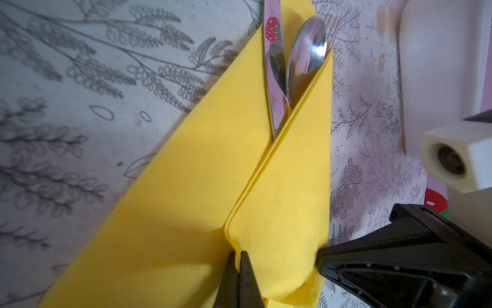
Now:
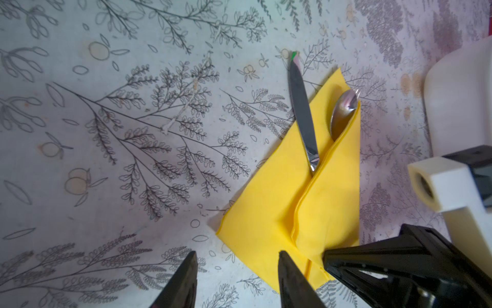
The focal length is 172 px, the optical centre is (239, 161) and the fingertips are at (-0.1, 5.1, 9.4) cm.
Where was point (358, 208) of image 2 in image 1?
[328, 198]
